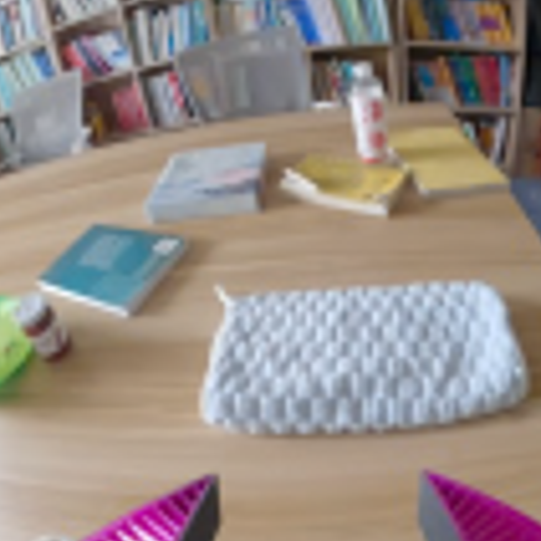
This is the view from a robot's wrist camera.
Prompt: Q: distance between the round wooden table @ [43, 456] and pixel [196, 324] (mm)? Leave out the unit.
Response: 278

Prompt: how far away is the teal book @ [109, 267] from the camera in this shot
Use mm. Leave out the unit.
Response: 719

Prompt: I'd like to know which is nearer the camera: pixel [431, 48] or the round wooden table @ [43, 456].
Response: round wooden table @ [43, 456]

Prompt: From where this photo was taken, how far away is the grey-and-white patterned towel @ [364, 359] (mm)? Leave out the unit.
Response: 467

Prompt: between pixel [252, 140] and the pink bottle @ [370, 114] which is further from camera
Response: pixel [252, 140]

Prompt: So how far away from us is pixel [196, 324] in this picture (mm)? Leave out the unit.
Response: 609

Prompt: Based on this photo, what's the distance between pixel [125, 186] and the pink bottle @ [370, 114] (mm)? Leave out the unit.
Response: 574

Prompt: Range to pixel [339, 451] (mm)? Leave out the unit.
Response: 430

